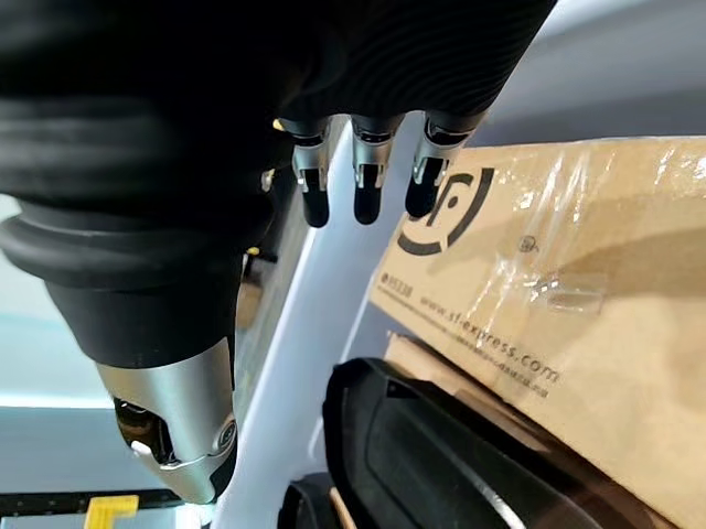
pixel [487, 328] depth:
199 millimeters
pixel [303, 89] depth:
61 millimeters
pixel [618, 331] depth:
147 millimeters
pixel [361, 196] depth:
173 millimeters
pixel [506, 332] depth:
189 millimeters
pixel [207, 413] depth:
83 millimeters
